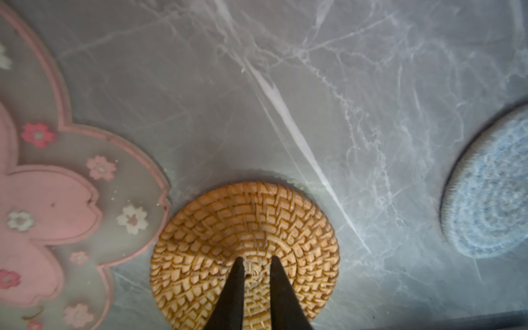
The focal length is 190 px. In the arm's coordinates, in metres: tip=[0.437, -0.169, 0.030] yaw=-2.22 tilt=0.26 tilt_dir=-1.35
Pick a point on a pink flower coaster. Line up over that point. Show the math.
Pink flower coaster: at (57, 200)
Going straight down, the gripper lands at: (253, 255)
Gap right in the picture ≈ -0.088 m
Gap up in the picture ≈ 0.036 m
Picture right, in the arm's axes = (cos(yaw), sin(yaw)) = (cos(-2.22), sin(-2.22)) = (-0.605, -0.797)
Picture up, in the arm's axes = (-sin(yaw), cos(yaw)) = (0.797, -0.605)
Move = gap right × picture right + gap up × picture up = -0.088 × (-0.605, -0.797) + 0.036 × (0.797, -0.605) = (0.082, 0.048) m
Target = tip + move = (0.437, -0.169) + (0.082, 0.048) = (0.519, -0.121) m
Length of the move = √(0.082² + 0.048²) = 0.095 m
Already lined up (within 0.02 m)? 0.095 ≥ 0.02, so no
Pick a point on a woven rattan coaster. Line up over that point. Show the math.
Woven rattan coaster: at (245, 225)
Going straight down, the gripper lands at: (253, 255)
Gap right in the picture ≈ -0.003 m
Gap up in the picture ≈ 0.018 m
Picture right, in the arm's axes = (cos(yaw), sin(yaw)) = (cos(-2.22), sin(-2.22)) = (-0.605, -0.797)
Picture up, in the arm's axes = (-sin(yaw), cos(yaw)) = (0.797, -0.605)
Move = gap right × picture right + gap up × picture up = -0.003 × (-0.605, -0.797) + 0.018 × (0.797, -0.605) = (0.016, -0.008) m
Target = tip + move = (0.437, -0.169) + (0.016, -0.008) = (0.453, -0.177) m
Length of the move = √(0.016² + (-0.008)²) = 0.018 m
Already lined up (within 0.02 m)? 0.018 < 0.02, so yes
